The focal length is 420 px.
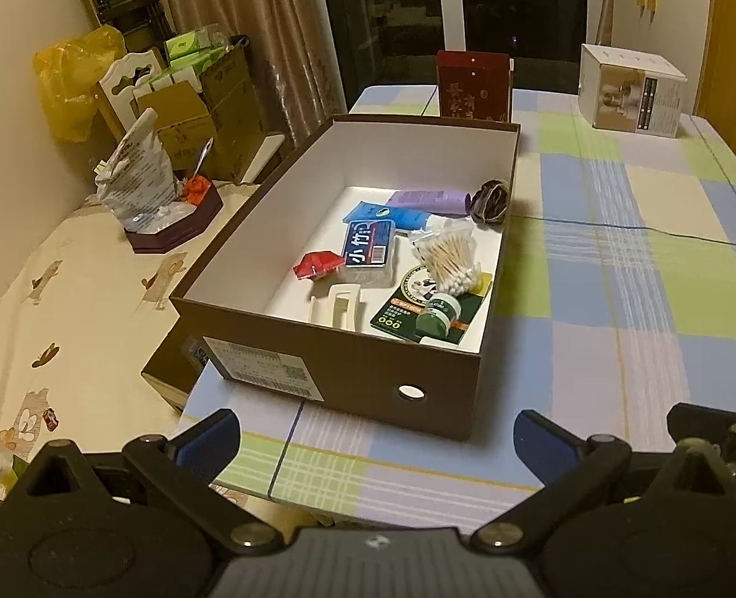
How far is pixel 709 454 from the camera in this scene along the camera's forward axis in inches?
2.67

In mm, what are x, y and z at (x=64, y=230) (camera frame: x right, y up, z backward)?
(-1133, 261, -1269)

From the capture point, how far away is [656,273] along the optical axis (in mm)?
410

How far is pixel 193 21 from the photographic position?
1572 millimetres

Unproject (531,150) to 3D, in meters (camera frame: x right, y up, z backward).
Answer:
(0.261, 0.240, -0.613)

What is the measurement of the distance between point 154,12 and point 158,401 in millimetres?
1861

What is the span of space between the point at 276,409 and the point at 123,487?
29.1cm

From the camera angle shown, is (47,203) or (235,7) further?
(235,7)

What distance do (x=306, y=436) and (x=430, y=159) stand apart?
1.209 ft

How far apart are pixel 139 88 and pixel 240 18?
0.77 m

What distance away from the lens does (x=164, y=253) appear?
3.414 ft

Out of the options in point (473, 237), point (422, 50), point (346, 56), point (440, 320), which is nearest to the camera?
point (440, 320)

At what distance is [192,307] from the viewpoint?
312mm

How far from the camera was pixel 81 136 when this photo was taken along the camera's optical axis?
119.6 centimetres

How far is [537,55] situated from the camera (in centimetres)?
173.4

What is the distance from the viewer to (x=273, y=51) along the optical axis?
4.854ft

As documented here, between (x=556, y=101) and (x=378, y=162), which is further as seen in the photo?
(x=556, y=101)

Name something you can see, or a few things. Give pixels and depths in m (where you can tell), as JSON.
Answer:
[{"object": "red packet", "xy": [317, 265], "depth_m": 0.438}, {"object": "brown cardboard box", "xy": [330, 366], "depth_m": 0.301}, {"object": "white holder", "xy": [339, 304], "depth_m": 0.417}, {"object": "dark hair tie", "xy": [492, 202]}, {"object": "plastic bag", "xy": [138, 182], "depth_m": 1.052}, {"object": "purple tube", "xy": [429, 199], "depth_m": 0.516}]
